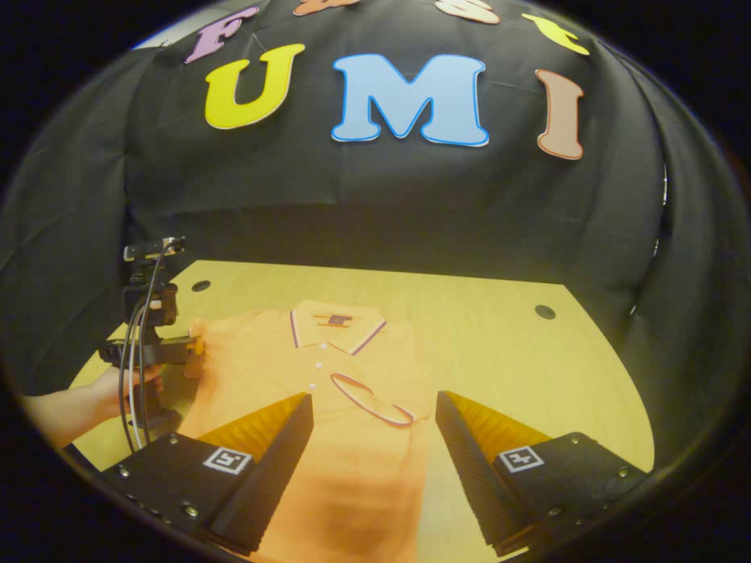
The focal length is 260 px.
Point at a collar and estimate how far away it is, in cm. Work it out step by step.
Pixel: (314, 313)
Endpoints: (291, 322), (376, 333)
Size in the image = √((376 − 291)² + (333 − 322)²) = 86 px
Actual size ≈ 15.0 cm
Distance from the camera = focal length × actual size / size in the image = 260 × 15.0 / 86 = 45.3 cm
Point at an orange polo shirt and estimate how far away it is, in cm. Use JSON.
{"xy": [326, 349], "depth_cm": 38.7}
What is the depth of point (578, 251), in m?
0.523
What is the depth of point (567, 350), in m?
0.376
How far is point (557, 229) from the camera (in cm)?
51.3
